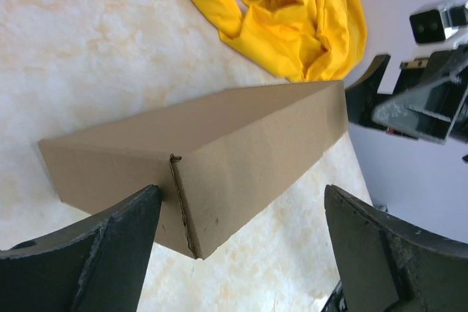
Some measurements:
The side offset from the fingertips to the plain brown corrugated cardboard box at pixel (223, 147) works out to 1.1cm to the left.
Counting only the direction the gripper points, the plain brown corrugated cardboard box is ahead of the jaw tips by 2.6cm.
